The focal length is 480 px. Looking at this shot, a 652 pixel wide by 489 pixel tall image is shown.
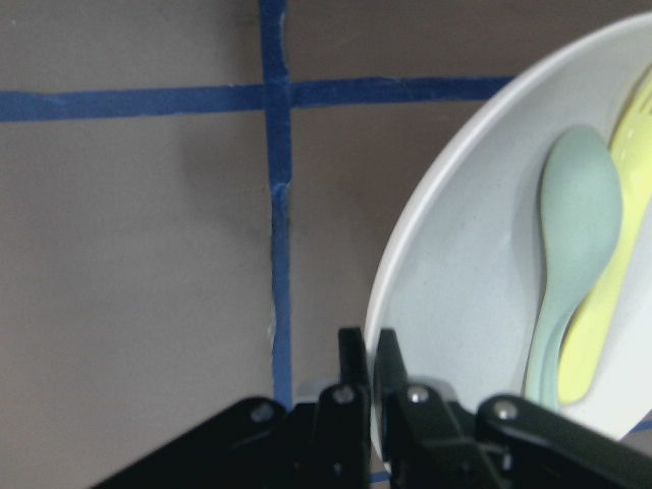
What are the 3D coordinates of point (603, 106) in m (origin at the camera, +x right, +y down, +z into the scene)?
(0.088, -0.045, 0.155)

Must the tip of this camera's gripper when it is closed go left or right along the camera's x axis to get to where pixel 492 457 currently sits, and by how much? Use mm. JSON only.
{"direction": "right", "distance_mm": 21}

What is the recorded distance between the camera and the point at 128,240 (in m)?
0.202

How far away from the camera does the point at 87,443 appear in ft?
0.808

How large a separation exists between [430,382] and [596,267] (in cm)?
7.4

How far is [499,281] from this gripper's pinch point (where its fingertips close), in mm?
57

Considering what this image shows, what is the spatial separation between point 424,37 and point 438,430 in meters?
0.153

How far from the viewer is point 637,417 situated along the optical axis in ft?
0.696

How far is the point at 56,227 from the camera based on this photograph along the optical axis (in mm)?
193

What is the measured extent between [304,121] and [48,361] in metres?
0.161

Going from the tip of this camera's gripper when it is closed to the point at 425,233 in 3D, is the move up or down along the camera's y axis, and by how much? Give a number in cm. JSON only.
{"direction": "up", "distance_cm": 4.2}

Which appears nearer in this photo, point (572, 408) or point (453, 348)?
point (453, 348)

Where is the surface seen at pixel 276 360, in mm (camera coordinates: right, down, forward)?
(-30, 61, 248)

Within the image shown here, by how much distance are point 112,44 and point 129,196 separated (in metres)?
0.057

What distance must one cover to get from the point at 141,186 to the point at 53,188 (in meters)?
0.032

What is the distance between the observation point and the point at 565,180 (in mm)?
161

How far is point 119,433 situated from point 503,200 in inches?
8.73

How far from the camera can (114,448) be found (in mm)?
252

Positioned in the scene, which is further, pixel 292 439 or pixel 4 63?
pixel 4 63

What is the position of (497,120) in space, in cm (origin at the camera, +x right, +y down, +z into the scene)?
(4.7, -3.5, 13.7)

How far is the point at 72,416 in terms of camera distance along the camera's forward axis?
0.236 metres

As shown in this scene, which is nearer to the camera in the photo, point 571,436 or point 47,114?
point 571,436

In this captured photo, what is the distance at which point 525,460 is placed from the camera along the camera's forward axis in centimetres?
9.9

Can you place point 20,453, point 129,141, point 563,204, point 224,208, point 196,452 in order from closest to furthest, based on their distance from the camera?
point 196,452 → point 563,204 → point 129,141 → point 224,208 → point 20,453

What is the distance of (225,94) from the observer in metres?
0.184

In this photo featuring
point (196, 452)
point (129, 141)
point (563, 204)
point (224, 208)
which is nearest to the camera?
point (196, 452)

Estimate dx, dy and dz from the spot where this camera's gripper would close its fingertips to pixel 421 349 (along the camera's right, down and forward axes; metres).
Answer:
(0.020, 0.000, 0.013)
